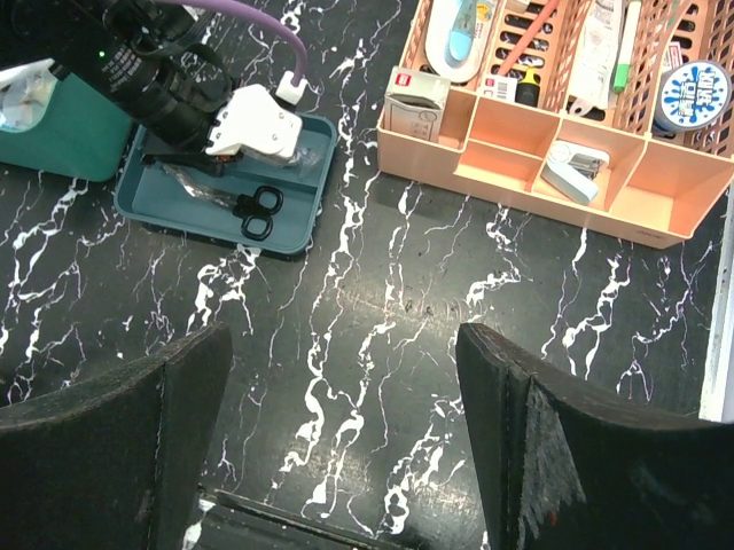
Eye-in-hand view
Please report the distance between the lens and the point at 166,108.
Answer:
roughly 35.4 cm
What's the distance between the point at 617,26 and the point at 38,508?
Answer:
roughly 64.2 cm
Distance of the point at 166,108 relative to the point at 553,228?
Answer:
roughly 39.4 cm
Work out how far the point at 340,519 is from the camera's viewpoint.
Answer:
roughly 43.9 cm
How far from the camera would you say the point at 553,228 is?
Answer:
roughly 49.0 cm
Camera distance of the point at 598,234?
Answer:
roughly 48.8 cm
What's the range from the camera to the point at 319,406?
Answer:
roughly 45.9 cm
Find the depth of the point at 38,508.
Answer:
roughly 6.1 cm
